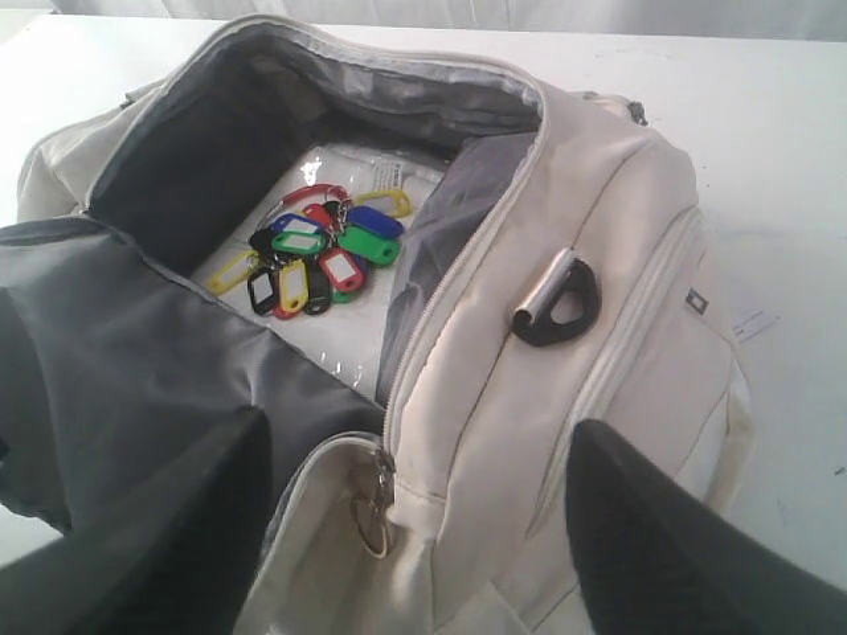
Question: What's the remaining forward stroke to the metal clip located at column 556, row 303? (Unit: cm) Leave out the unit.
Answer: 17.0

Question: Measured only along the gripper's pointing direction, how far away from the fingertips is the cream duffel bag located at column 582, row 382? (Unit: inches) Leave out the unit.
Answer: 5.6

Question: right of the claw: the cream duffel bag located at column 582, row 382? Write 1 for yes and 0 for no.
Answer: 1

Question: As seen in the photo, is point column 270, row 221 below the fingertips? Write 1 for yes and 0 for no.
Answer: 0

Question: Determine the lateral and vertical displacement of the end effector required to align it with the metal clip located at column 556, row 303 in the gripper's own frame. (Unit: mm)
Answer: right: 63 and down: 37

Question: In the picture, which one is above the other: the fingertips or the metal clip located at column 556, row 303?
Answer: the metal clip located at column 556, row 303

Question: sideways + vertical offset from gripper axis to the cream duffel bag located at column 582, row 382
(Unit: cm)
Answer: right: 7.0 and down: 6.1

